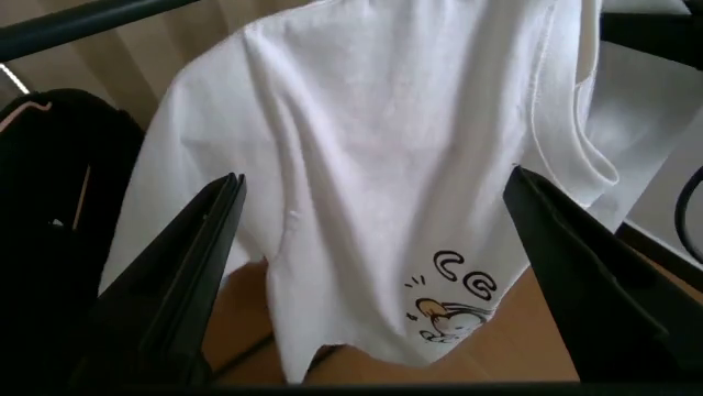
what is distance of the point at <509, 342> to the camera ~1.264 m
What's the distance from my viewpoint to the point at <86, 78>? ~0.699 m
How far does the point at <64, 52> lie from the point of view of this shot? ~0.651 m
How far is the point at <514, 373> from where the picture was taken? ~1.194 m
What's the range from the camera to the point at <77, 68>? ~0.679 m
